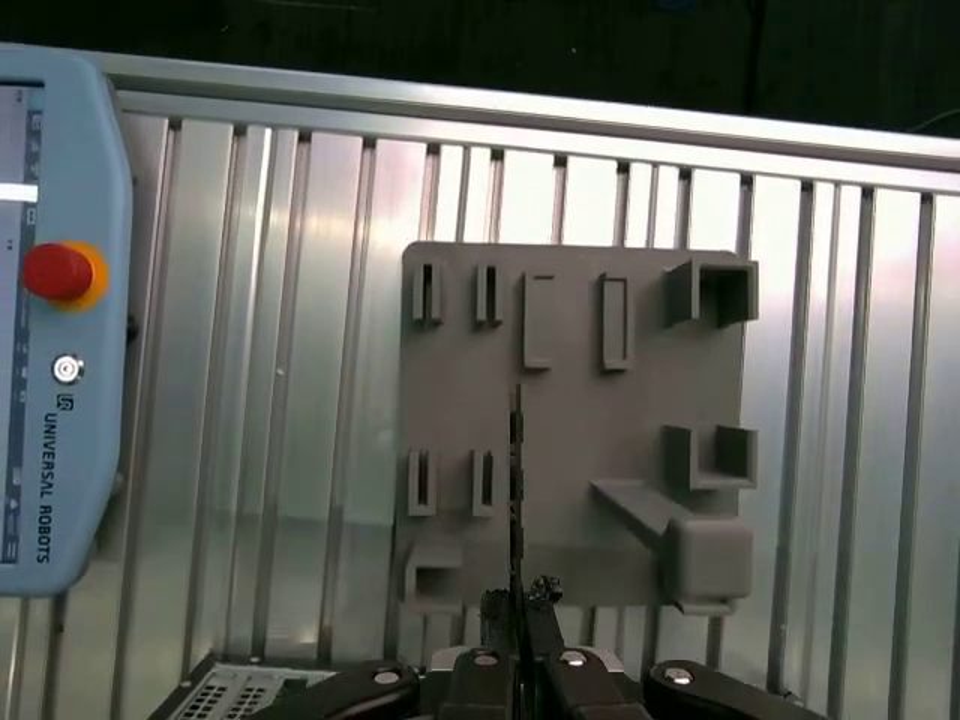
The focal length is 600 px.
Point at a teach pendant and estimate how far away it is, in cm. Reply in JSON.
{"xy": [47, 329], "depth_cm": 31.2}
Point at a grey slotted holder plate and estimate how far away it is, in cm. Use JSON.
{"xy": [600, 435], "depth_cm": 35.7}
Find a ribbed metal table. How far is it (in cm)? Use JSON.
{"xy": [300, 375], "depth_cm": 35.8}
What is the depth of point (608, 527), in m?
0.357
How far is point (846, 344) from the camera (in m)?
0.373
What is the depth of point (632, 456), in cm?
35.8
